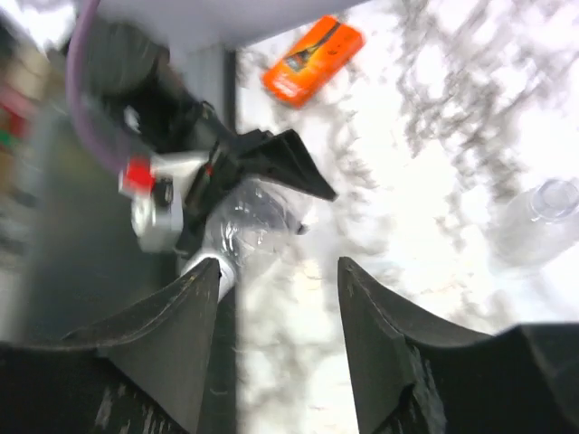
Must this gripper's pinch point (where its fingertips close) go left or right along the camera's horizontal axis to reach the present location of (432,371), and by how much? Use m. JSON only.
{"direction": "right", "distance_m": 0.026}

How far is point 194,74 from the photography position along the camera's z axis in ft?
2.320

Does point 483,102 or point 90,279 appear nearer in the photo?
point 483,102

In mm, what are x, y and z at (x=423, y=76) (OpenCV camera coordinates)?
(215, -233, 576)

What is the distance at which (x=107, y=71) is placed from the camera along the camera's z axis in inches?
9.94

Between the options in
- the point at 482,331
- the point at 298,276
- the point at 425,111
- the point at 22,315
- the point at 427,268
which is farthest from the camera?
the point at 22,315

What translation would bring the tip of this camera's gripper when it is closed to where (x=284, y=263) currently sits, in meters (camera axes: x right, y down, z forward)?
(-0.005, 0.047, 0.382)

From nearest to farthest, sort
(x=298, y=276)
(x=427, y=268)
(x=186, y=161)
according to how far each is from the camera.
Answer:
1. (x=186, y=161)
2. (x=427, y=268)
3. (x=298, y=276)

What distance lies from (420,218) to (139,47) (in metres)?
0.399

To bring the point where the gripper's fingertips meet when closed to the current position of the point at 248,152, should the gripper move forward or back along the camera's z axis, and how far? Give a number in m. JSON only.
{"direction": "forward", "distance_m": 0.134}

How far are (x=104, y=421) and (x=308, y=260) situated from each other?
462 mm

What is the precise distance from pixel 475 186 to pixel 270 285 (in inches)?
12.72

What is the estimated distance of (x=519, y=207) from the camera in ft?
1.522

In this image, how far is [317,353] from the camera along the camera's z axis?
1.556 ft

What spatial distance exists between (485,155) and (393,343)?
20.46 inches

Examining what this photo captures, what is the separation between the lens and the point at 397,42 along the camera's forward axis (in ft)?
2.013

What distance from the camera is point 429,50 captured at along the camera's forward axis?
1.935 ft

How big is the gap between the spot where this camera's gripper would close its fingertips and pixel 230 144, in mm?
158

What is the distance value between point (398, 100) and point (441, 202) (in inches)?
7.42

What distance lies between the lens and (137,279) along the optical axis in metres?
0.591

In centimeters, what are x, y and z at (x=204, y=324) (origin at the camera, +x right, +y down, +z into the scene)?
(-3.1, 3.7, 12.6)

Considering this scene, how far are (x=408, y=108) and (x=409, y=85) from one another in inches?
1.82

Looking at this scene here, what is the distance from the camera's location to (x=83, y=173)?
71.2 cm

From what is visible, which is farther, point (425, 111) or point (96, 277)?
point (96, 277)

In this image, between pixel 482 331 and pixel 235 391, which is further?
pixel 235 391

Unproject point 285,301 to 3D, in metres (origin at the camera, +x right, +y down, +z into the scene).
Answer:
(-0.009, 0.119, 0.511)

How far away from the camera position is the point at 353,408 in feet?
1.443
